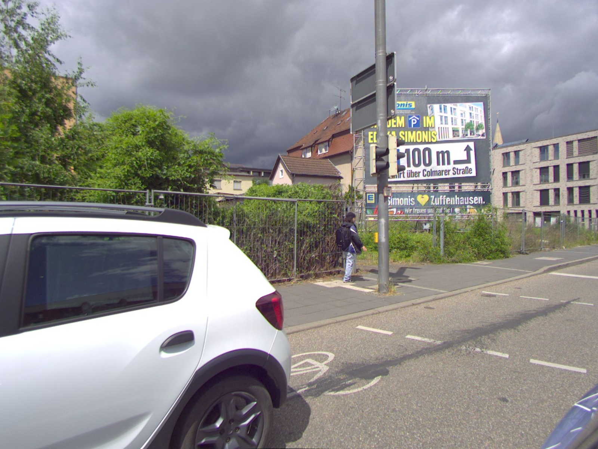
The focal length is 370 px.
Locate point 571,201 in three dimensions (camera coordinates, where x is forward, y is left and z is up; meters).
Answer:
(56.04, -40.21, 3.28)

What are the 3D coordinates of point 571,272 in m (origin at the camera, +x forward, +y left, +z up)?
(11.35, -8.15, -1.39)

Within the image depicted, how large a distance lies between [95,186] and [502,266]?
38.7ft

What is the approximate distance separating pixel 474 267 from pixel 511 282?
2.40m

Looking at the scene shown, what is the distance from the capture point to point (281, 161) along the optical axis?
98.8 feet

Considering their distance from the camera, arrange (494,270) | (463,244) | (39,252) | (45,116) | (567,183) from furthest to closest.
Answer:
(567,183), (463,244), (494,270), (45,116), (39,252)

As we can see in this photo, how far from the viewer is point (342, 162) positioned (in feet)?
125

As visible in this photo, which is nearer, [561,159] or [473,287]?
[473,287]

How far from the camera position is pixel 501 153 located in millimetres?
64930

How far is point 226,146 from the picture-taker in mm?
8089

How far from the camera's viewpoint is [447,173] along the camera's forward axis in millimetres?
17435

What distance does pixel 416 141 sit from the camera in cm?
1728

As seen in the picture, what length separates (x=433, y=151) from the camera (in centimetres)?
1731

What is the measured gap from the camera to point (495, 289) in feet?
27.4

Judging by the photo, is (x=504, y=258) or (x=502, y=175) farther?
(x=502, y=175)

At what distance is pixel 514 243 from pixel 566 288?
855cm

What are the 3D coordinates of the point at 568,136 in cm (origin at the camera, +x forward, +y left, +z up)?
(5610, -3999, 1261)

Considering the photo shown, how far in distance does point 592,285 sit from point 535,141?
61.1 m

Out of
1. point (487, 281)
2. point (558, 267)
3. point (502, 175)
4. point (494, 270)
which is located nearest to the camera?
point (487, 281)

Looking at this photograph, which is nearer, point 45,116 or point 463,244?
point 45,116

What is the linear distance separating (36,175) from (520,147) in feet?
229

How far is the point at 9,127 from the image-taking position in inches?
285

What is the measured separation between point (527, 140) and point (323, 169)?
4745 cm
